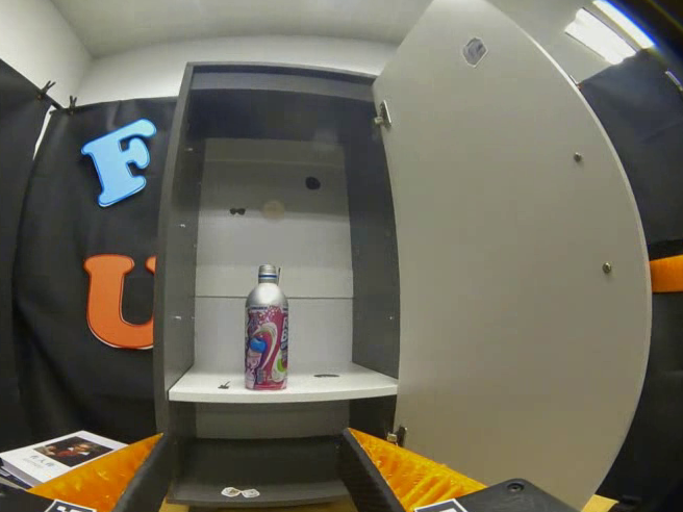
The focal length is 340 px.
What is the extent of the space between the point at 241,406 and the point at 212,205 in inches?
19.61

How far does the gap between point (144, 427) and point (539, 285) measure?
91.1 cm

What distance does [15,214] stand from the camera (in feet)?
2.001

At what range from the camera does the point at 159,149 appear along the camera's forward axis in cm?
91.4

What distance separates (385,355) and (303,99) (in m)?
0.544

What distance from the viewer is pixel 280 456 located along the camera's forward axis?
50.6 centimetres

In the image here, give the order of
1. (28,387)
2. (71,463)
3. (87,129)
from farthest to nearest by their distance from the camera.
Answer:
(87,129)
(28,387)
(71,463)

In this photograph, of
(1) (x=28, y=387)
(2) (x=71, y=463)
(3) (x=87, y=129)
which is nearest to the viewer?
(2) (x=71, y=463)

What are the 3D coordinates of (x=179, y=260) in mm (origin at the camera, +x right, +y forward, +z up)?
(-254, 482, -5)

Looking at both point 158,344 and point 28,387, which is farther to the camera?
point 28,387

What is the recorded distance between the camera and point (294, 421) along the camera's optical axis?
61.3cm

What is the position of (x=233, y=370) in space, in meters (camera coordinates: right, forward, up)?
(-0.199, 0.573, -0.249)

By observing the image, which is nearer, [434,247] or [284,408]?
[434,247]

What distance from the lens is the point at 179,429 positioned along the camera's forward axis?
15.71 inches

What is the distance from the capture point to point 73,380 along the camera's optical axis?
615mm

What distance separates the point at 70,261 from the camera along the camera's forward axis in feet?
2.311

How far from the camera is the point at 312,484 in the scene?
0.407 m

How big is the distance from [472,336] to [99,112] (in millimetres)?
1323

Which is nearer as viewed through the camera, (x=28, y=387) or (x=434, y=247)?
(x=434, y=247)

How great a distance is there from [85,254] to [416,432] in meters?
0.933

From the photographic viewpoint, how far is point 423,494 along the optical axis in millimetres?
83

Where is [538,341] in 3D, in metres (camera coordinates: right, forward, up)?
(0.182, 0.253, -0.078)

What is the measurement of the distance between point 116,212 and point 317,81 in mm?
698
